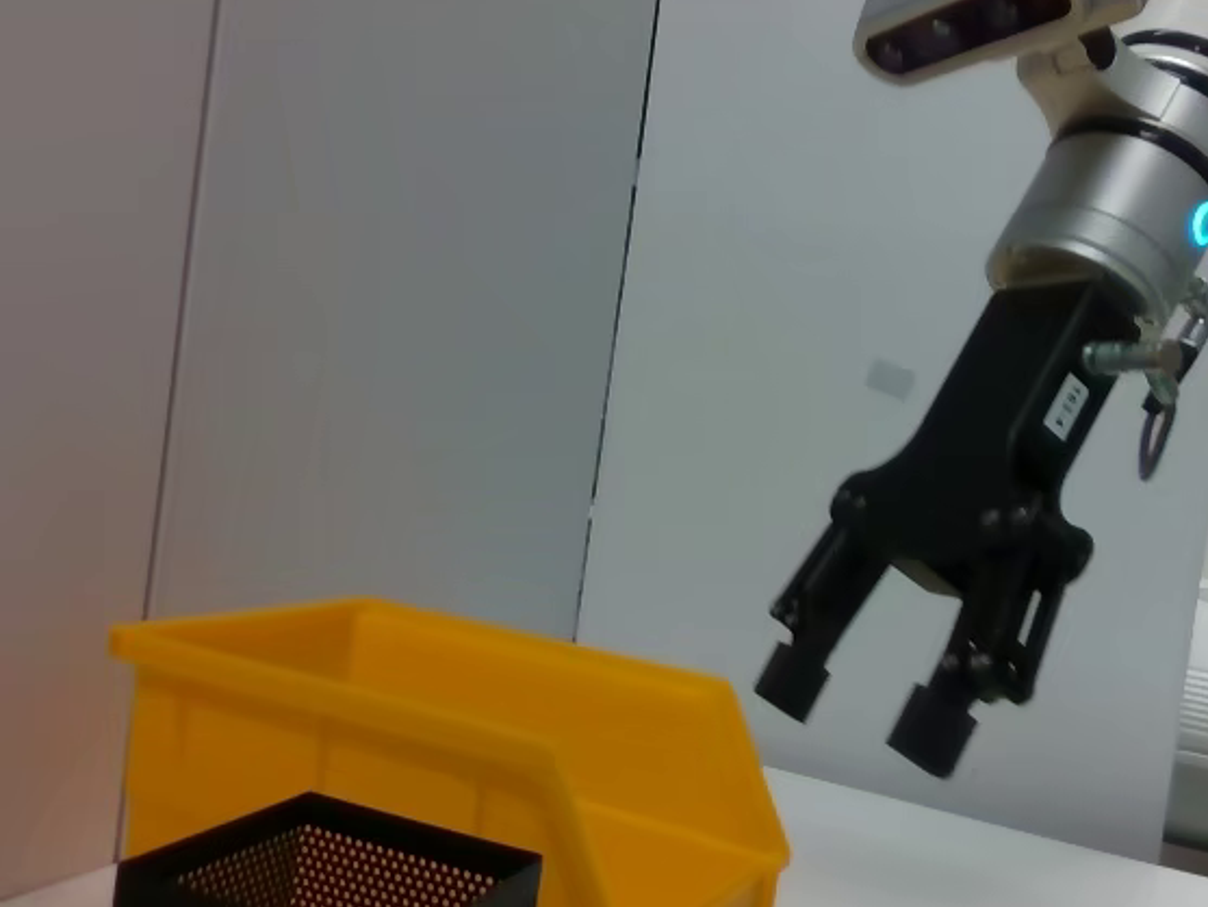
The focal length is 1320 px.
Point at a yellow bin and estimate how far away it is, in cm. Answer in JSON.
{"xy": [595, 760], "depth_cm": 53.1}
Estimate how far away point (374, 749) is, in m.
0.422
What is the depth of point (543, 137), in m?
0.804
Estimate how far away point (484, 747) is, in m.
0.404
